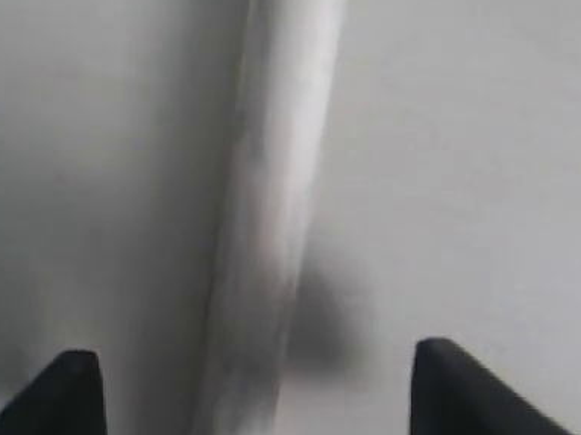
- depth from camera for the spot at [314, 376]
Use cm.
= 13.7
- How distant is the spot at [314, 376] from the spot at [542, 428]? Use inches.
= 2.1
